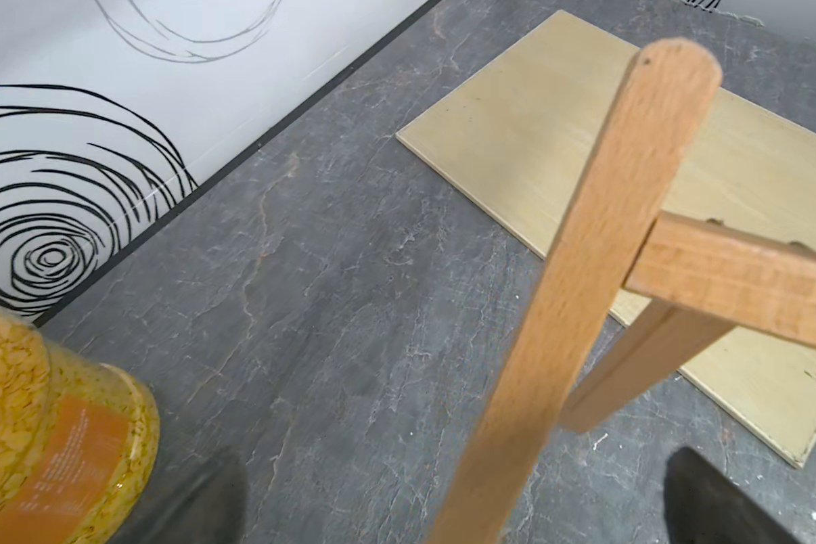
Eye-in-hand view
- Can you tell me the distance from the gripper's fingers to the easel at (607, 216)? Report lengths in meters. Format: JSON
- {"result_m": 0.061}
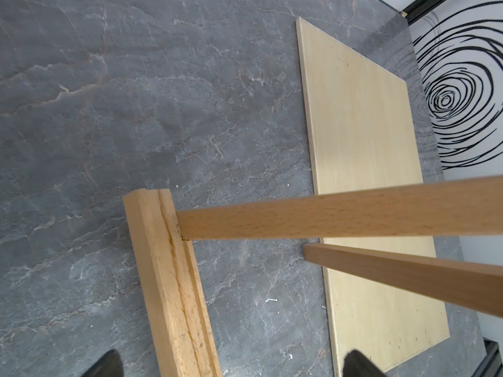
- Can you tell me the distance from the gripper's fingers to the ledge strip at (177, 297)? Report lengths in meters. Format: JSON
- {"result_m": 0.073}
